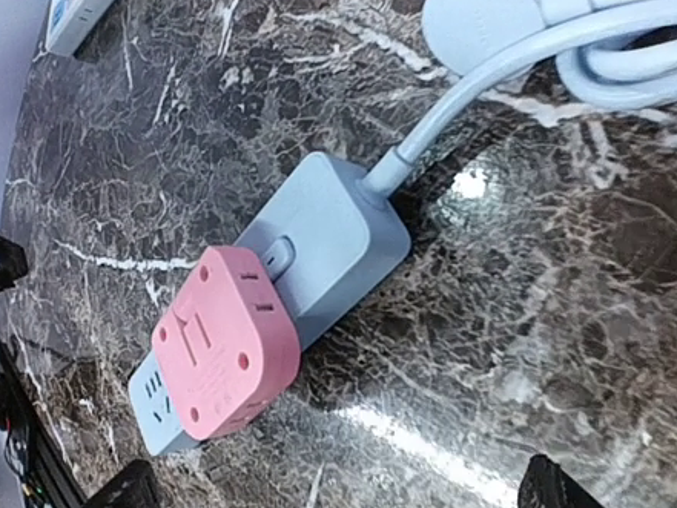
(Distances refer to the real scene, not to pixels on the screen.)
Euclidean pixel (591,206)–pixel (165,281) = 228 mm
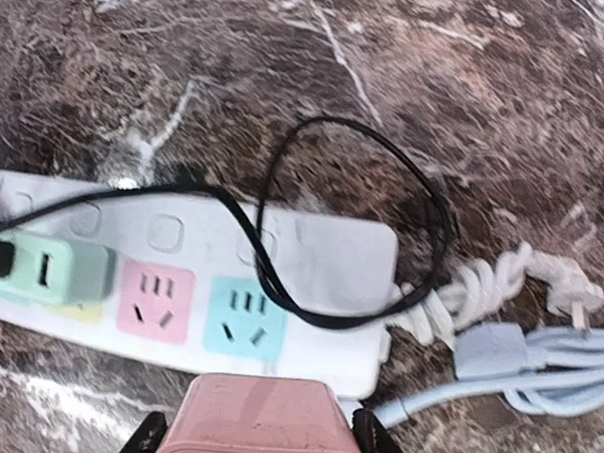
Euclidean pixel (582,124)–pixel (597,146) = 17 mm
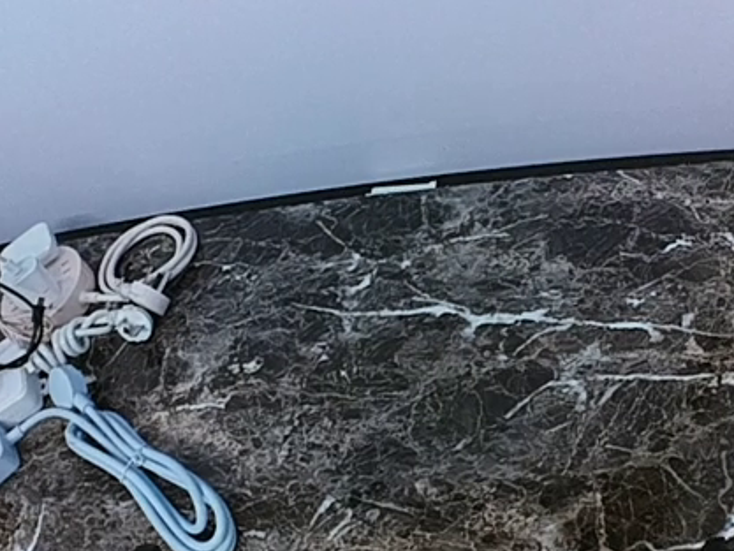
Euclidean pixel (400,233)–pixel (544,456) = 225 mm
